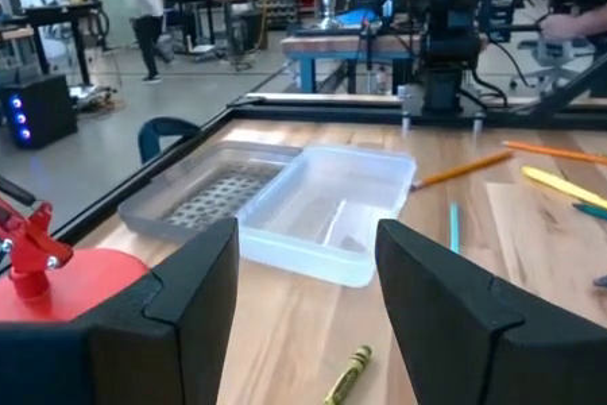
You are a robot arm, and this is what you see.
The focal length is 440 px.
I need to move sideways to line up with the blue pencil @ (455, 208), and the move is 18.3 cm to the right.
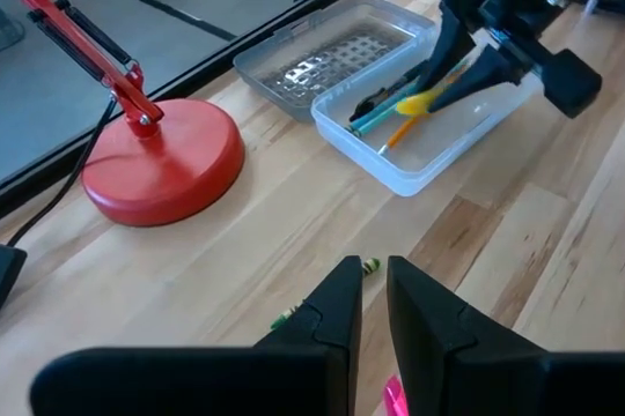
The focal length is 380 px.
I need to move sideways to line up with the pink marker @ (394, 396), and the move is 2.0 cm to the right.
